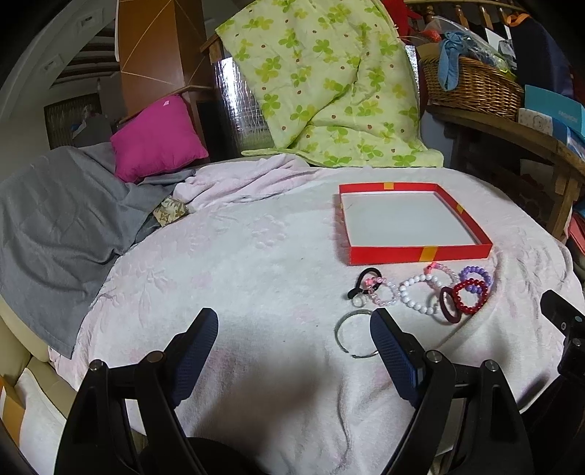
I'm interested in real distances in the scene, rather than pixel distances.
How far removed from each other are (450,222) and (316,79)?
2.683ft

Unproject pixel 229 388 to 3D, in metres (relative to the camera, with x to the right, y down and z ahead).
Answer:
(-0.070, 0.153, 0.208)

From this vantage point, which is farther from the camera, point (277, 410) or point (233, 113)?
point (233, 113)

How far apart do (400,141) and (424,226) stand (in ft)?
2.098

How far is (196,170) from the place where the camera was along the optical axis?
77.2 cm

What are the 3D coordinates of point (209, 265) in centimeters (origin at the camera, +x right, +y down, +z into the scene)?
(-15.1, 2.7, 38.8)

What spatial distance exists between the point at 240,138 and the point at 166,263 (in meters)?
0.877

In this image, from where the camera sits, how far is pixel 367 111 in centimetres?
82.4

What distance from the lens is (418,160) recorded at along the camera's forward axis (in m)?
0.689

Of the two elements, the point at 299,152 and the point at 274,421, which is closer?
the point at 274,421

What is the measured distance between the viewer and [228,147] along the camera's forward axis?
3.525ft

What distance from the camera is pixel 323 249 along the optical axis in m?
0.382

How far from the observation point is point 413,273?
0.968 feet

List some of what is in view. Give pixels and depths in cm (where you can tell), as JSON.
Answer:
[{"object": "silver bangle", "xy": [354, 333]}, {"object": "pink blanket", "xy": [256, 256], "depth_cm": 39.0}]

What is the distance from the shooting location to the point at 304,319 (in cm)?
27.0

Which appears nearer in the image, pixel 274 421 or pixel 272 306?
pixel 274 421

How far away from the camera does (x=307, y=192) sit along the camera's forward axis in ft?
1.967

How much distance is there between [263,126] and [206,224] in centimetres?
70.5
